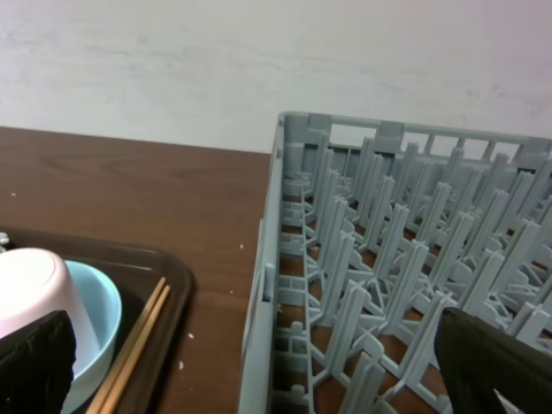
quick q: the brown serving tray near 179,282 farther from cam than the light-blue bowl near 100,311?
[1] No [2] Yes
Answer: [2]
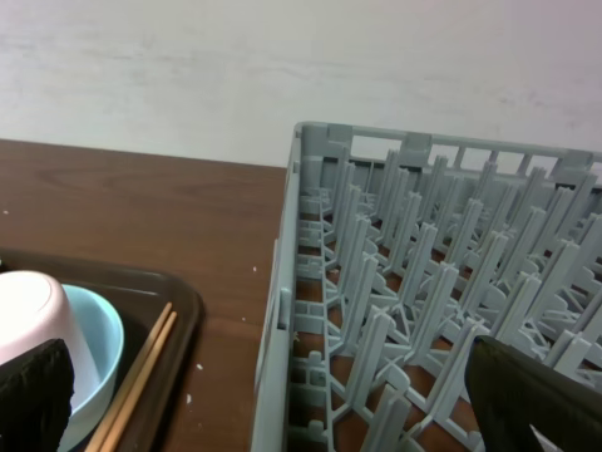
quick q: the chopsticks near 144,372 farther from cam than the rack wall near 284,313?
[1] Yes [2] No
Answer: [1]
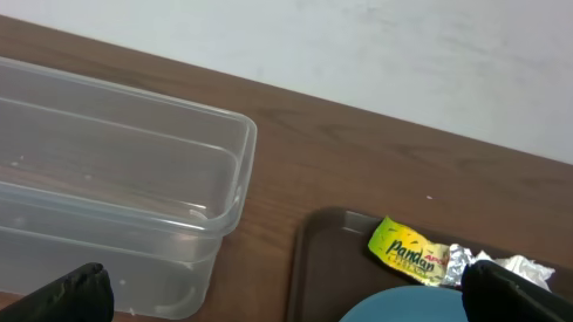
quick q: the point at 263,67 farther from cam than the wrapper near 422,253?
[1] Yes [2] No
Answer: [1]
